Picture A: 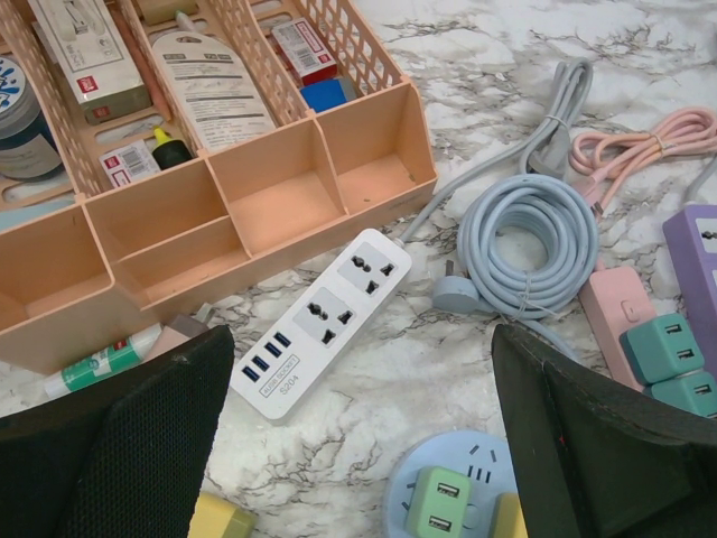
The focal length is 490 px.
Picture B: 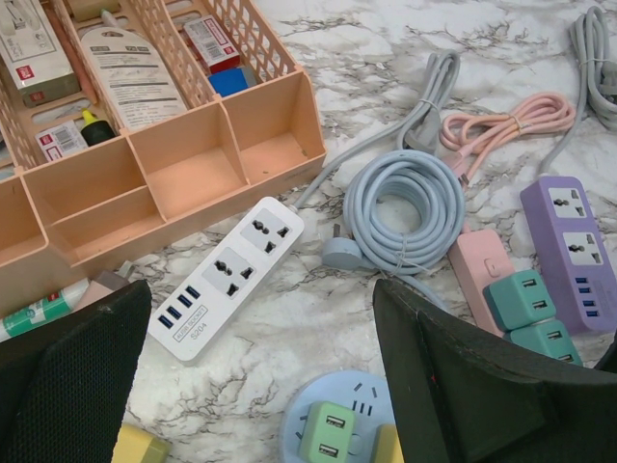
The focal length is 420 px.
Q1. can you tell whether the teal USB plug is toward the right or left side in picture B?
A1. right

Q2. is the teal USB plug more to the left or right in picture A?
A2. right

